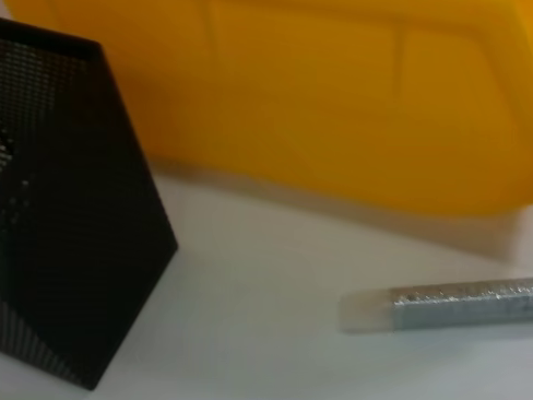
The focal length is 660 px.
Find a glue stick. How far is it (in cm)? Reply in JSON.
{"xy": [476, 304], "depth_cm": 24.2}
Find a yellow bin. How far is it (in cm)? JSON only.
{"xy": [334, 96], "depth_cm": 22.8}
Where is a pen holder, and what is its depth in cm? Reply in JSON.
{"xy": [40, 261], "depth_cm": 20.2}
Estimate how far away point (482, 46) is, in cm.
18.5
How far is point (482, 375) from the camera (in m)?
0.240
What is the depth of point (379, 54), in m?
0.203
